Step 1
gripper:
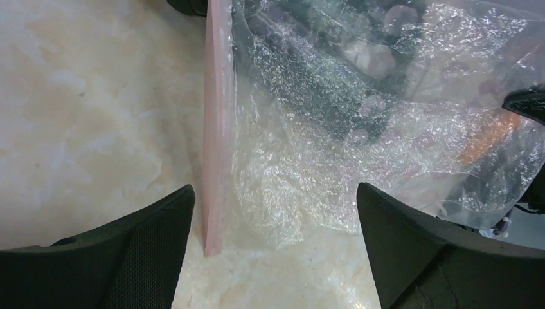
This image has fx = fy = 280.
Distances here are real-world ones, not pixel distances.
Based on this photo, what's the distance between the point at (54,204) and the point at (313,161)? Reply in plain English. A straight line from the point at (54,204) to the point at (313,161) would be 24.4 cm long.
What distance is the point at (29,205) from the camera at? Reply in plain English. The estimated depth of the point at (29,205) from the camera is 20.4 cm.
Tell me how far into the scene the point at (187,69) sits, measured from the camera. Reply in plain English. The estimated depth of the point at (187,69) from the camera is 27.2 cm.
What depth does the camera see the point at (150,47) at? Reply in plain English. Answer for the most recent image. The photo places the point at (150,47) at a depth of 25.7 cm.
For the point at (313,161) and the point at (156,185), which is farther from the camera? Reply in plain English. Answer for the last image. Of the point at (313,161) and the point at (156,185), the more remote from the camera is the point at (313,161).
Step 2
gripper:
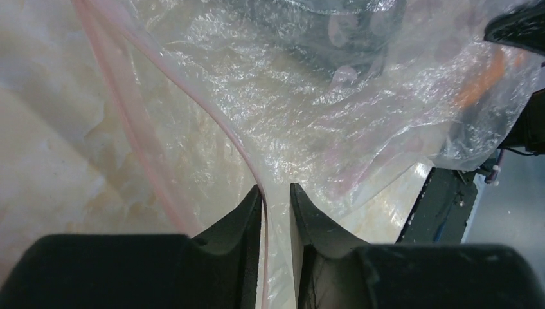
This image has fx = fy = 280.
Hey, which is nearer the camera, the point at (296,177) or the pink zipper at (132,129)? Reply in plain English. Of the point at (296,177) and the pink zipper at (132,129), the lower depth value goes to the pink zipper at (132,129).
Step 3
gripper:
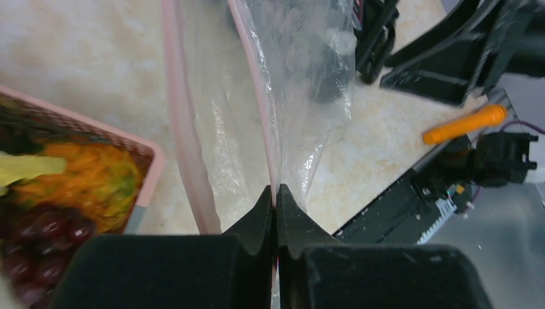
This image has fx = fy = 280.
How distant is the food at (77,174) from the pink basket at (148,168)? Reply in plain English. The distance of the pink basket at (148,168) from the food at (77,174) is about 7.0 cm.
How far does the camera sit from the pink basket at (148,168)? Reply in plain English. Relative to the camera, the pink basket at (148,168) sits at a depth of 30.6 cm.
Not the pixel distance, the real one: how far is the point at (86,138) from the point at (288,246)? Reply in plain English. The direct distance between the point at (86,138) and the point at (288,246) works out to 27.3 cm.
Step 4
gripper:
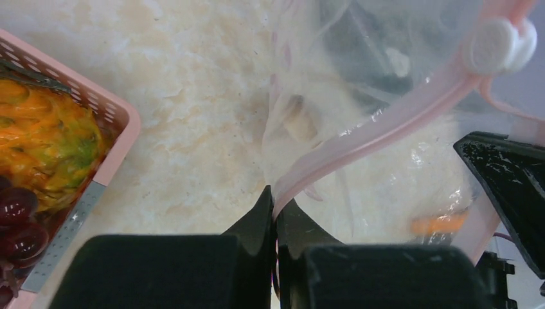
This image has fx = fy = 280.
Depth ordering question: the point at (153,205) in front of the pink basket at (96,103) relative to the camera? No
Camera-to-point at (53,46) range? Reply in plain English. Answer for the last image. The scene depth at the point at (53,46) is 26.7 cm.
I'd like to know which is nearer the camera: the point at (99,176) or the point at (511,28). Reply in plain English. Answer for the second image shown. Of the point at (99,176) and the point at (511,28), the one in front from the camera's view is the point at (99,176).
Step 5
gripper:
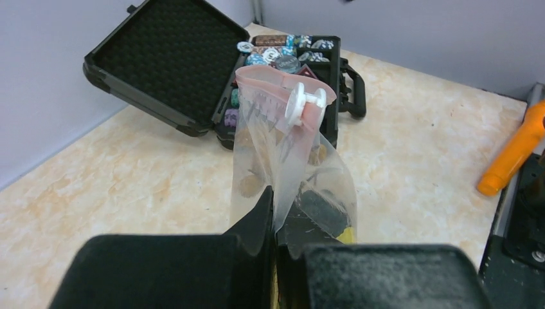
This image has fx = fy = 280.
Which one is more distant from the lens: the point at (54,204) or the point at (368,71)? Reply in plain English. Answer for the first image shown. From the camera's viewpoint, the farther of the point at (54,204) and the point at (368,71) is the point at (368,71).
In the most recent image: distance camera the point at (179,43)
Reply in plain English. The scene depth at the point at (179,43) is 55.4 cm.
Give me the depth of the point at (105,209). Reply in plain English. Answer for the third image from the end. The camera's distance to the point at (105,209) comes out to 26.0 cm.
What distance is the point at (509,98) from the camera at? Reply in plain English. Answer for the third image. The depth of the point at (509,98) is 69.8 cm.
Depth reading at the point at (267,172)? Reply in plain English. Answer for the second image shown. The z-distance from the camera to the point at (267,172) is 25.2 cm.
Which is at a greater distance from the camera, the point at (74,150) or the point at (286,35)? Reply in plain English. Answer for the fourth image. Seen from the camera, of the point at (74,150) and the point at (286,35) the further one is the point at (286,35).
